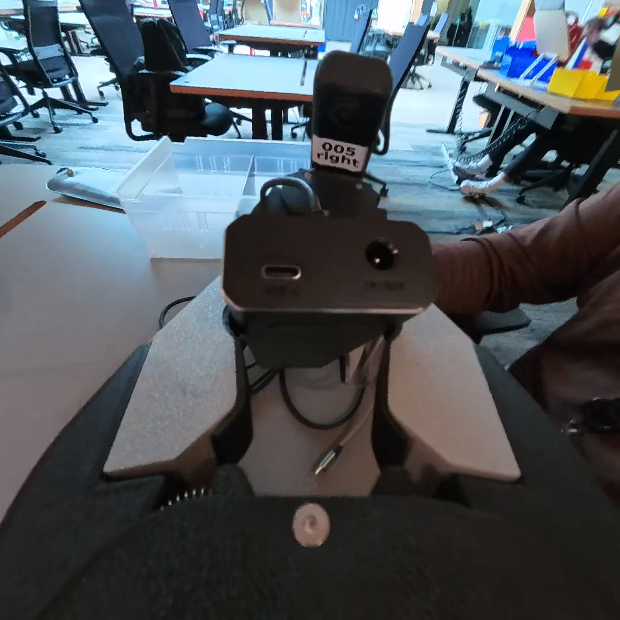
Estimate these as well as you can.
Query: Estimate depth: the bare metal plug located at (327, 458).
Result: around 26.5 cm
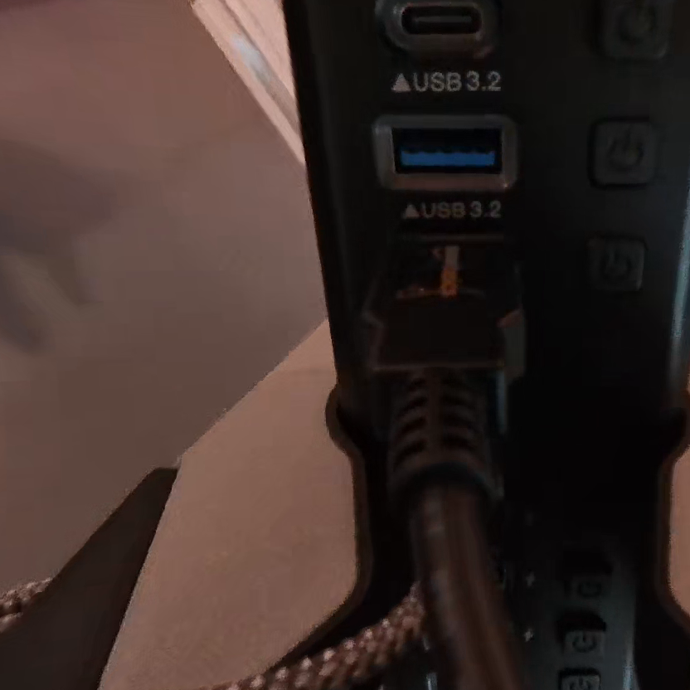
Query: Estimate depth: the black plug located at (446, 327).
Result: around 7.2 cm
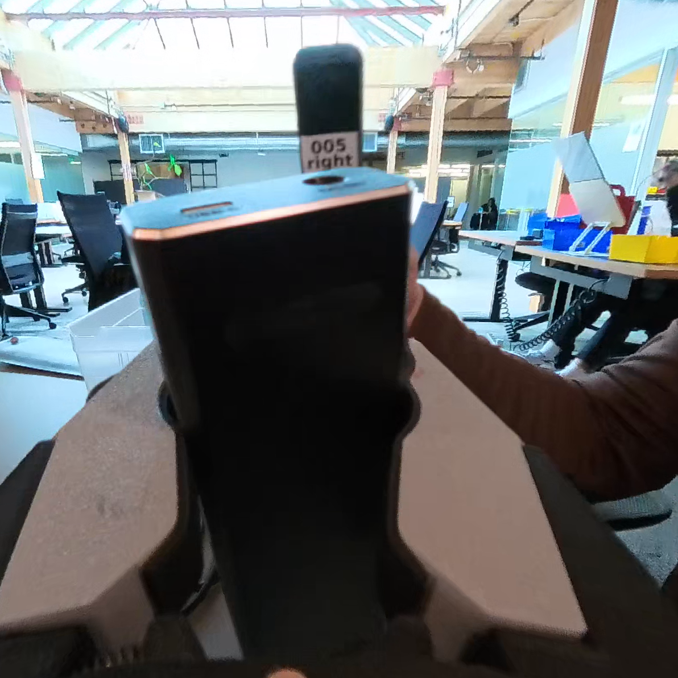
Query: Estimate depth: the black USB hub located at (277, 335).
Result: around 8.5 cm
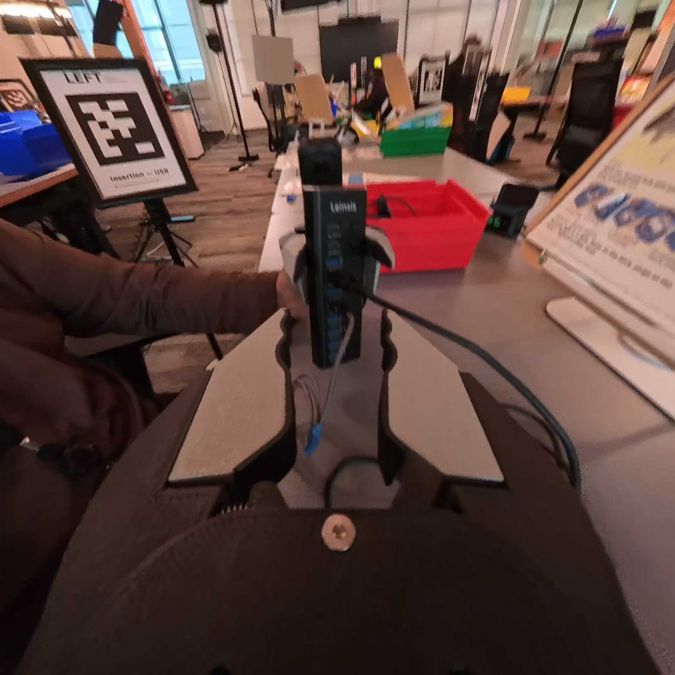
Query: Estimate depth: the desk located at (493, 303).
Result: around 44.0 cm
